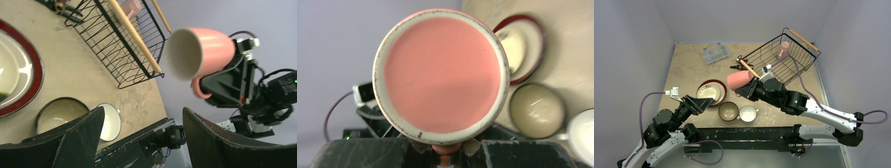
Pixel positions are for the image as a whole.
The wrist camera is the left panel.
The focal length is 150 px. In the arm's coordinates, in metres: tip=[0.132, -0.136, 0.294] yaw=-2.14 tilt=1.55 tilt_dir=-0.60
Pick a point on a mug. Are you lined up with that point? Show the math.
Mug: at (195, 53)
Where the gripper would land if it went straight down: (14, 154)
Offset right in the image ≈ 0.059 m
Offset up in the image ≈ 0.112 m
Image right, in the arm's axes = (cos(yaw), sin(yaw)) = (cos(-2.14), sin(-2.14)) = (-0.539, -0.842)
Image up, in the arm's axes = (-sin(yaw), cos(yaw)) = (0.842, -0.539)
Move = offset right × image right + offset up × image up = 0.059 × (-0.539, -0.842) + 0.112 × (0.842, -0.539) = (0.063, -0.110) m
Target = tip + move = (0.132, -0.136) + (0.063, -0.110) = (0.195, -0.246) m
Distance to move = √(0.063² + (-0.110)²) = 0.127 m
Lined up (within 0.02 m)? 0.127 ≥ 0.02, so no
